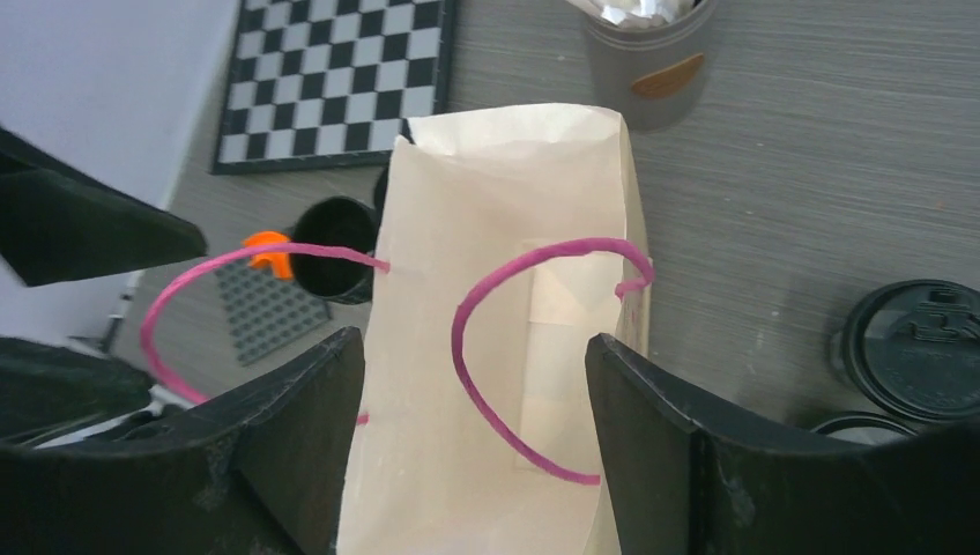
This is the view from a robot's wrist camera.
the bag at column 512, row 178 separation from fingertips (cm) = 14.0
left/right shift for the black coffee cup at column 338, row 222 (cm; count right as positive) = -12.9
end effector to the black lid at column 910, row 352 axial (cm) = 8.0
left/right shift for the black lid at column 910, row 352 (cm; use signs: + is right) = +26.6
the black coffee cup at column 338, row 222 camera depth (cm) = 45.6
